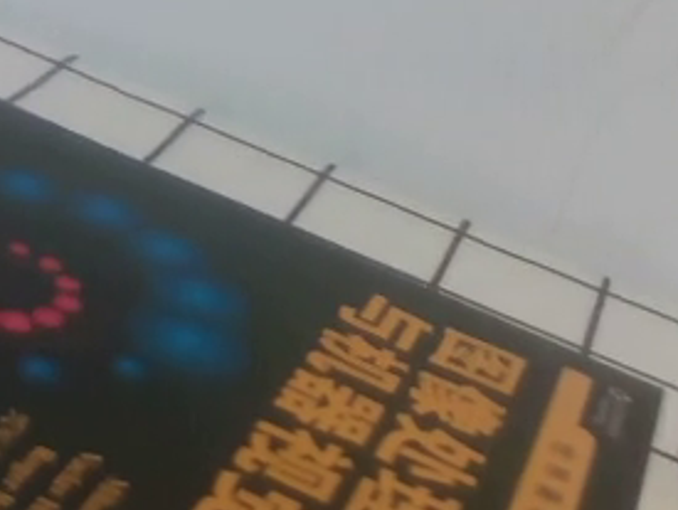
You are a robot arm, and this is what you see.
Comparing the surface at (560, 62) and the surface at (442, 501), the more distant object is the surface at (560, 62).
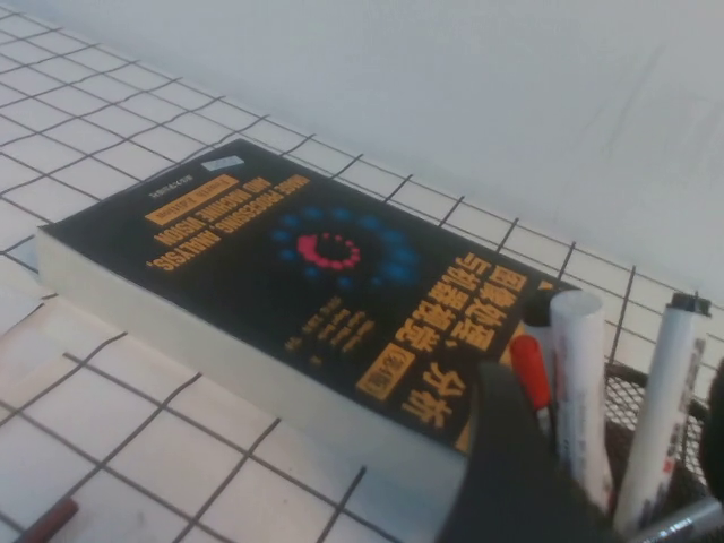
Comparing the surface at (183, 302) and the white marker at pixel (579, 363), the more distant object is the surface at (183, 302).
